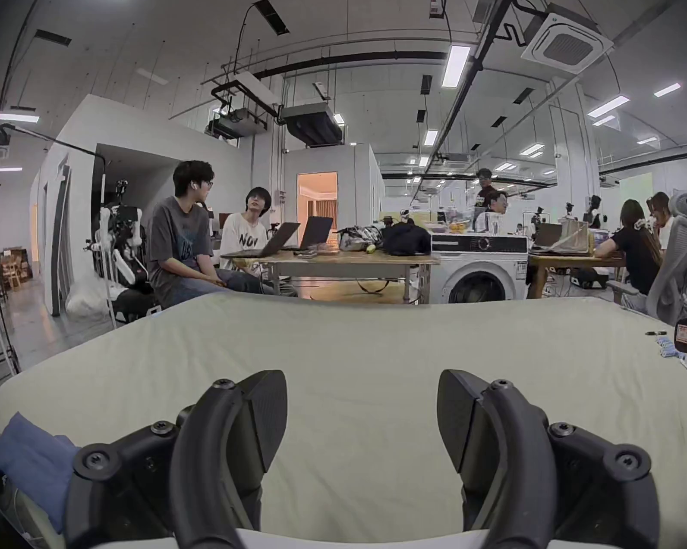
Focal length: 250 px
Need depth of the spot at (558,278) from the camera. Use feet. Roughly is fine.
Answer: Looks like 11 feet.
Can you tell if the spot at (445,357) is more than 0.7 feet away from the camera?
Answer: Yes.
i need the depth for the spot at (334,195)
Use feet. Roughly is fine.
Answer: About 21 feet from the camera.
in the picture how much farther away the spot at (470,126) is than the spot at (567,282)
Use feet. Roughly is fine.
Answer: 12 feet.
